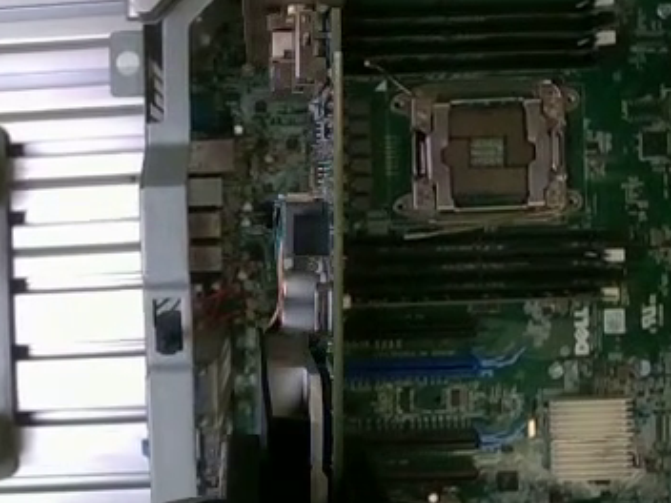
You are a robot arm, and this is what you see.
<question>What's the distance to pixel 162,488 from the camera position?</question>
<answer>Looks like 10.5 inches.</answer>
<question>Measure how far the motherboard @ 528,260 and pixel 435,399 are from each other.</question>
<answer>I get 3.6 inches.</answer>
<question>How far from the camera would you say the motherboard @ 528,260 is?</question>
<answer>Its depth is about 16.7 inches.</answer>
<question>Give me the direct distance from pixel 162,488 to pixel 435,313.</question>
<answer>Roughly 7.9 inches.</answer>
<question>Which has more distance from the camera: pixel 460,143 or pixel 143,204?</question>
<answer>I'd go with pixel 460,143.</answer>
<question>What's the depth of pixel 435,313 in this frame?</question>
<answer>It's 16.6 inches away.</answer>
